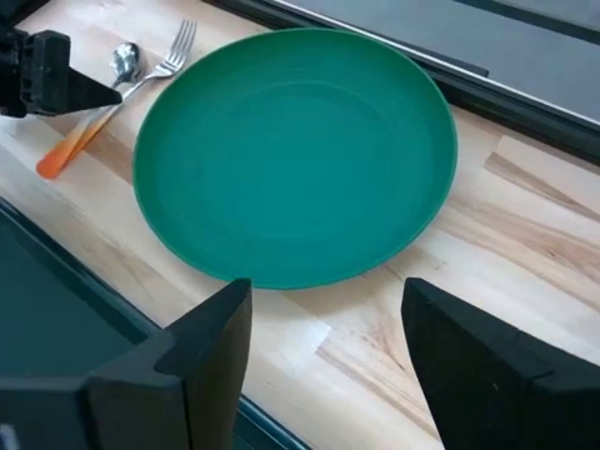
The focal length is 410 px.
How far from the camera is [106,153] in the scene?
0.391 meters

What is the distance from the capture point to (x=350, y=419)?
0.259 meters

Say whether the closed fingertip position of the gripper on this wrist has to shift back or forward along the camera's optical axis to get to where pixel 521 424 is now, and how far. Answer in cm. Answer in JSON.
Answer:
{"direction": "back", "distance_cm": 4.8}

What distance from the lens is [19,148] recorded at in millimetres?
410

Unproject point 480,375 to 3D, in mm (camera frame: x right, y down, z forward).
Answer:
(31, 26, 71)

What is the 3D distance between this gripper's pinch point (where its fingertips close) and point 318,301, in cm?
19.3

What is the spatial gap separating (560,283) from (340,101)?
0.231 metres

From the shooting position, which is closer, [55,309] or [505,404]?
[505,404]

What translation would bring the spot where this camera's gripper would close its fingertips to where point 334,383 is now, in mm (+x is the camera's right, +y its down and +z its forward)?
(15, 86, 161)

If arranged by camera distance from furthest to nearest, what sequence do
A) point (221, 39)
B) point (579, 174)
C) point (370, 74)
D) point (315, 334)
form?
1. point (221, 39)
2. point (370, 74)
3. point (579, 174)
4. point (315, 334)

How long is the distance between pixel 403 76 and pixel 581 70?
1748 mm

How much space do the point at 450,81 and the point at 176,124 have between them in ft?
0.819

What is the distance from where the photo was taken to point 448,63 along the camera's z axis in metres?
0.382

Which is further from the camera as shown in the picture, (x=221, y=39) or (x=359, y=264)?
(x=221, y=39)

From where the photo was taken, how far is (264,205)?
337 millimetres

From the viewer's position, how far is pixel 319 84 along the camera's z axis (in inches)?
15.29

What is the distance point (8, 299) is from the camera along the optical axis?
0.320 metres

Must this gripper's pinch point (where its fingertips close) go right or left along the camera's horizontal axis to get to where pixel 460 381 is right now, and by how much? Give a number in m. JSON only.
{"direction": "right", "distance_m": 0.023}

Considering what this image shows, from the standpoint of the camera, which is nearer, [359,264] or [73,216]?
[359,264]

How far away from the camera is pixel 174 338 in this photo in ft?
0.234

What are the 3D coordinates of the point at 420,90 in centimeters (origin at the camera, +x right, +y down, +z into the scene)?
(10.1, -11.3, 34.5)

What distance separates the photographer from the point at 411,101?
0.351 m

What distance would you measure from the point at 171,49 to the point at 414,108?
0.287 m

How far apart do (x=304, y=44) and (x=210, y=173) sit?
0.155m

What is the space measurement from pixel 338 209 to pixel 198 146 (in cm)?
14.1

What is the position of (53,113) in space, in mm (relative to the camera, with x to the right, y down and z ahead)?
(-193, -87, 312)

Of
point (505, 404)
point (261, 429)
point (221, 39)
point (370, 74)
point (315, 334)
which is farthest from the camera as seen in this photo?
point (221, 39)
